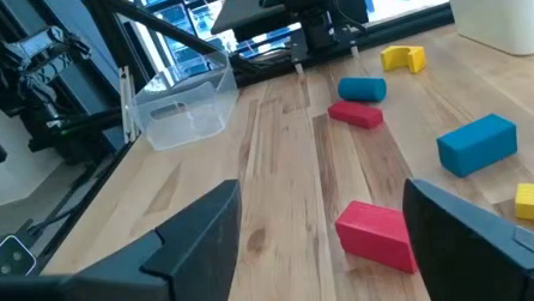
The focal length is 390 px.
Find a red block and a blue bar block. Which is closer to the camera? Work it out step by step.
Red block: pixel (371, 229), depth ≈ 28.0 cm
Blue bar block: pixel (480, 144), depth ≈ 33.2 cm
Depths: 28.0 < 33.2
Closer: red block
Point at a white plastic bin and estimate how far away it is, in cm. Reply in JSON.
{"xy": [523, 20], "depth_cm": 47.9}
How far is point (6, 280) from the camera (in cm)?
3.6
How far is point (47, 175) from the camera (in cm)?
319.2
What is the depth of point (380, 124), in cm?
46.8
